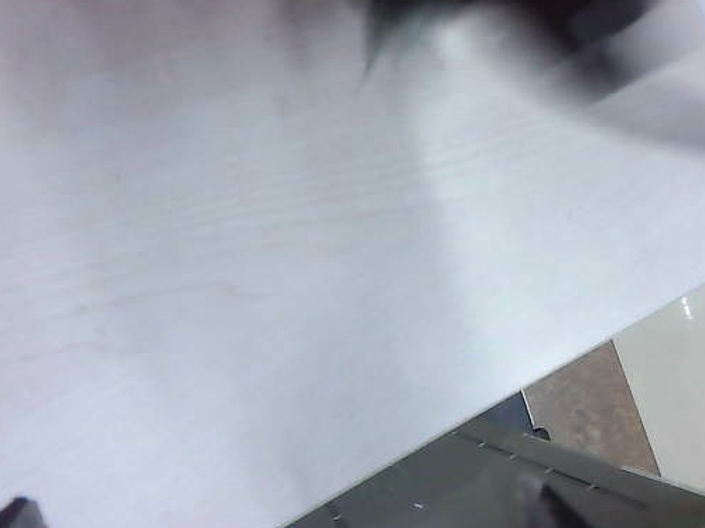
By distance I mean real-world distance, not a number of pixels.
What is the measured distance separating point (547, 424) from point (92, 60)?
1.093m

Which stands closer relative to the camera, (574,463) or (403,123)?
(403,123)

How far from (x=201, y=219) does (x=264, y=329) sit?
0.046 metres

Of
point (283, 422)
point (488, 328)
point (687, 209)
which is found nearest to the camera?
point (283, 422)

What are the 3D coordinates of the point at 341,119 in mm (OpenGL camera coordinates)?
(-4, 55, -240)

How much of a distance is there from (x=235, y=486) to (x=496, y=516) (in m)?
0.478

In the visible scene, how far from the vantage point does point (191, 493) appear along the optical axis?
229mm

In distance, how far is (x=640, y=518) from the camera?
0.532m

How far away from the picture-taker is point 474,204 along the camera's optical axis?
10.25 inches

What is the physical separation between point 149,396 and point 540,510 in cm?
16.5

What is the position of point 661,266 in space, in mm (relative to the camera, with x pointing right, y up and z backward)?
(139, -1, -292)

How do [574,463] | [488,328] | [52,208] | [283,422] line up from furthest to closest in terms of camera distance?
[574,463] > [488,328] > [283,422] > [52,208]

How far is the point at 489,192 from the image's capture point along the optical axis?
0.262 metres

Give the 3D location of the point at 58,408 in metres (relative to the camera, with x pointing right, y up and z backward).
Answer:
(-0.098, -0.048, -0.214)

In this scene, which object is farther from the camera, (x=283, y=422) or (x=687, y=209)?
(x=687, y=209)

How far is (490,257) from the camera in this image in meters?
0.264

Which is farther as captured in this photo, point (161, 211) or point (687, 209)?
point (687, 209)

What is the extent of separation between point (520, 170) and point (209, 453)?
0.165 m

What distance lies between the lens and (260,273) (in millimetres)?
234

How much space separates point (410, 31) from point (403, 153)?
0.154ft

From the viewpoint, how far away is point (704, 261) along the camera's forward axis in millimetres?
300

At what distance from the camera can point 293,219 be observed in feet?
0.775

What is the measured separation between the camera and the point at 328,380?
24.4 centimetres
